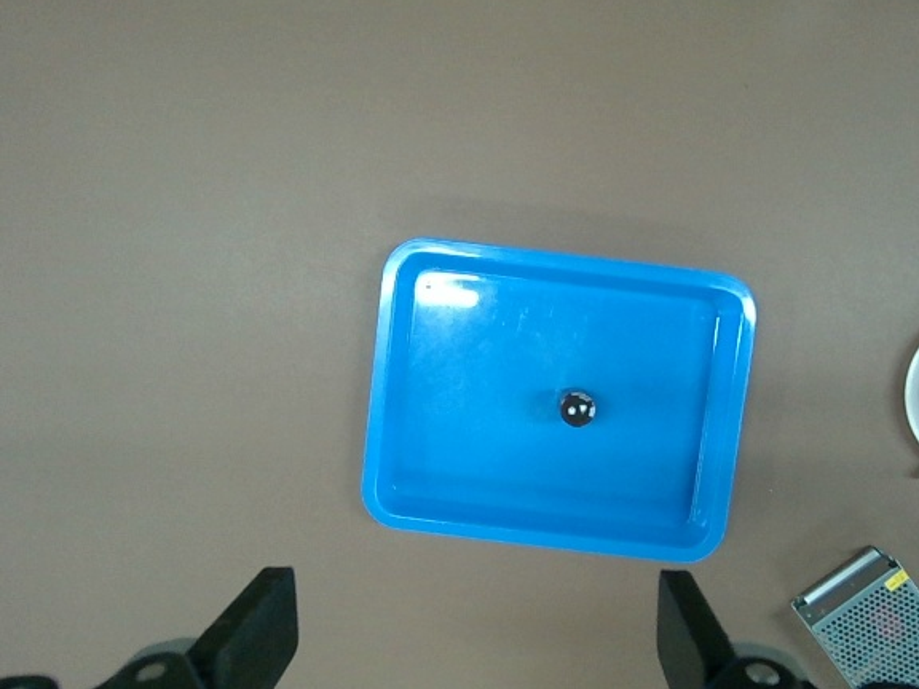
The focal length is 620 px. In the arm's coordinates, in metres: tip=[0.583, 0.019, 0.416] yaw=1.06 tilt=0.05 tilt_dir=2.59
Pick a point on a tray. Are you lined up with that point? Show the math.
Tray: pixel (391, 396)
Spot straight below the gripper: (505, 418)
Error right in the picture: about -0.103 m
Error up in the picture: about 0.024 m
Picture right, in the arm's axes = (cos(yaw), sin(yaw)) = (cos(1.06), sin(1.06)) = (0.489, 0.872)
Picture up, in the arm's axes = (-sin(yaw), cos(yaw)) = (-0.872, 0.489)
Move = error right * picture right + error up * picture up = -0.103 * (0.489, 0.872) + 0.024 * (-0.872, 0.489) = (-0.071, -0.078) m
New position = tip + move = (0.583, 0.019) + (-0.071, -0.078) = (0.512, -0.059) m
Length of the move = sqrt((-0.071)^2 + (-0.078)^2) = 0.105 m
Lined up (within 0.02 m)? 0.105 >= 0.02, so no
